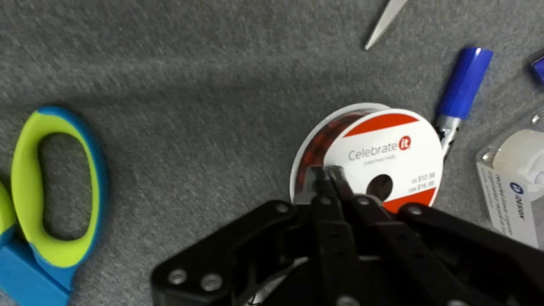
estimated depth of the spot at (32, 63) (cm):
14.1
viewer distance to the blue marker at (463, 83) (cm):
21.1
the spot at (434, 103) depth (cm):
22.4
